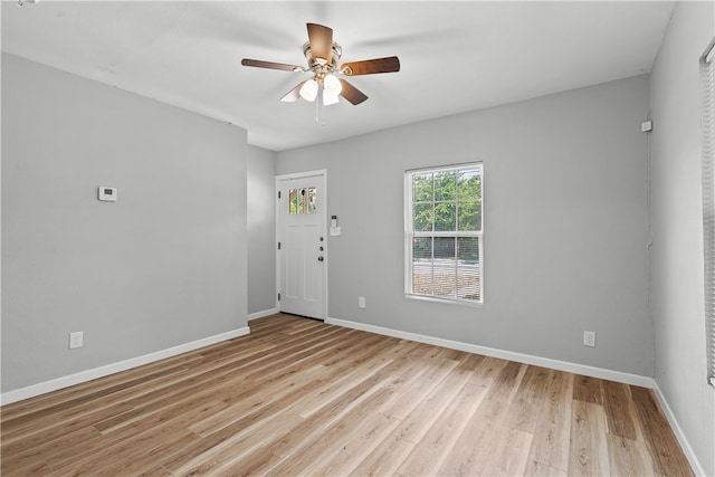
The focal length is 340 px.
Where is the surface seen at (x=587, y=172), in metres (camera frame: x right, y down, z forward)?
(2.05, -0.59, 3.01)

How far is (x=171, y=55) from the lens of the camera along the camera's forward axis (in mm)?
2541

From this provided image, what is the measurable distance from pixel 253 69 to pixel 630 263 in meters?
3.52

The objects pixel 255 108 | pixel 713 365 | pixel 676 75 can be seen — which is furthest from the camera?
pixel 255 108

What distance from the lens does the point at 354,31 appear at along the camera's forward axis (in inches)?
87.8

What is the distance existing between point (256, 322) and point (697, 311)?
457 cm

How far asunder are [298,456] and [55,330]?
233 centimetres

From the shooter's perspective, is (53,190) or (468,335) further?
(468,335)

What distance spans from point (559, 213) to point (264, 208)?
13.0ft

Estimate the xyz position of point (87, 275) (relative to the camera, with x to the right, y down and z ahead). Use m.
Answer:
(-2.34, 0.32, 2.92)

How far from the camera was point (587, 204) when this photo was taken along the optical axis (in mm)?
3010

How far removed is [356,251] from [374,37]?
2728 mm

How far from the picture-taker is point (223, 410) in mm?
2414

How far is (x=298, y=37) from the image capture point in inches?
90.7

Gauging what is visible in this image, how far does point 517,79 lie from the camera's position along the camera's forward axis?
2914 mm

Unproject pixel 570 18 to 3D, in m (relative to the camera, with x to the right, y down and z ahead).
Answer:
(1.34, -1.38, 2.12)

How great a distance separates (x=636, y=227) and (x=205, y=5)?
3.57 meters

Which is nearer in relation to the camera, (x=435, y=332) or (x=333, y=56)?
(x=333, y=56)

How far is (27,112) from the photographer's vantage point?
2.60 metres

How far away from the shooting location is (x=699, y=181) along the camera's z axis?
169cm

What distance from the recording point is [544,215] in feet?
10.6

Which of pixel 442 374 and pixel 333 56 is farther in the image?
pixel 442 374

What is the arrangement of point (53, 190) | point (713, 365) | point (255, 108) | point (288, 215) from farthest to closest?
1. point (288, 215)
2. point (255, 108)
3. point (53, 190)
4. point (713, 365)
